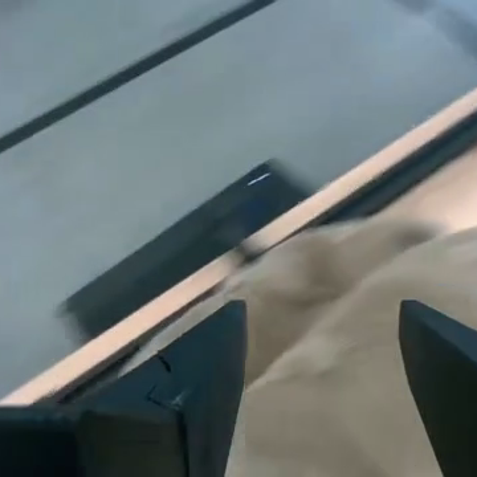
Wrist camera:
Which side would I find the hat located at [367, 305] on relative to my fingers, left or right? I'm going with right.
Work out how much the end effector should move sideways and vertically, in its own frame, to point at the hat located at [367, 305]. Go 2.7 cm right and 4.6 cm down.
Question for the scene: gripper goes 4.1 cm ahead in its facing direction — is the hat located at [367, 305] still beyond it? yes
